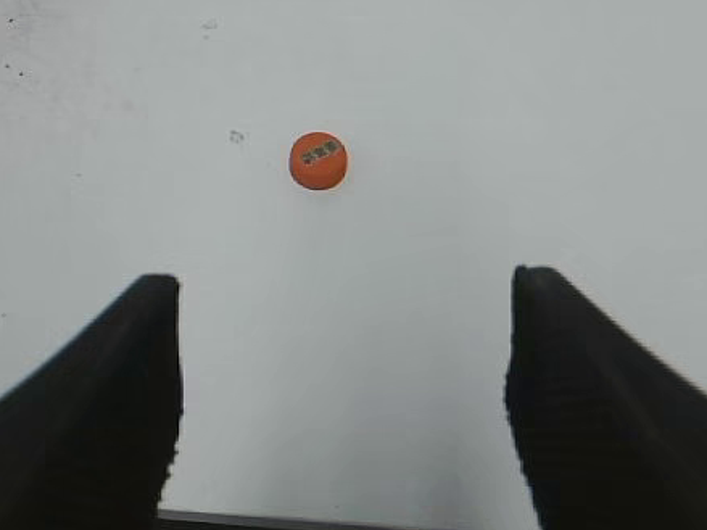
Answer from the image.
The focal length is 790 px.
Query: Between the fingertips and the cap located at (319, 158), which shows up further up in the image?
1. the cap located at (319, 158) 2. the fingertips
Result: 1.
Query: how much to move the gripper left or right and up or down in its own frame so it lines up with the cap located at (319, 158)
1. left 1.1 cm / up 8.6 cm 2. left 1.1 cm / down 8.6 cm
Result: 2.
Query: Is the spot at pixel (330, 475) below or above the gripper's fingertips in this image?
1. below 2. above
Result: 1.
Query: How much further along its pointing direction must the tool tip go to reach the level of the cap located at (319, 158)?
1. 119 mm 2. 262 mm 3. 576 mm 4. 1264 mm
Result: 2.
